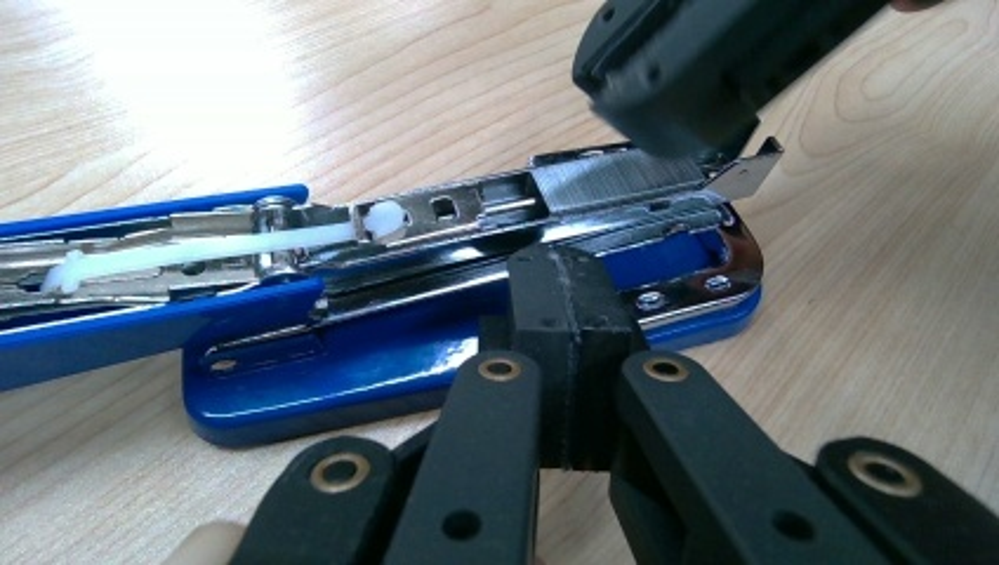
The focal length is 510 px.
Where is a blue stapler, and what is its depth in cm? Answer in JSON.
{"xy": [321, 302], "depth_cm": 9.8}
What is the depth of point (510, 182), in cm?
10.7
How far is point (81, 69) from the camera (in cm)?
16.2
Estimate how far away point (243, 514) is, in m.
0.094
